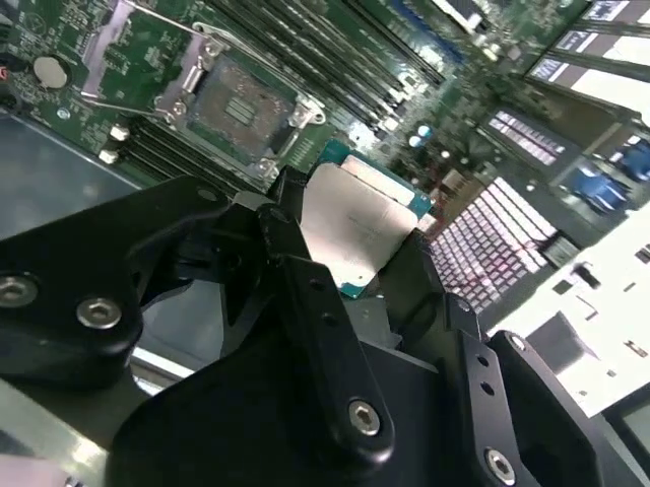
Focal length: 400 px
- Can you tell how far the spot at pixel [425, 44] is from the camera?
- 10.4 in
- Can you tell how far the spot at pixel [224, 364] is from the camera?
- 2.8 in
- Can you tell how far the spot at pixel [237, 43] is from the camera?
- 10.2 in
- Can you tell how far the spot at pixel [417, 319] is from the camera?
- 5.1 in
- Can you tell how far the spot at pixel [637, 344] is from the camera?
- 17.4 in
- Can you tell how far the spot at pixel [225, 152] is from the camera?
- 11.7 in
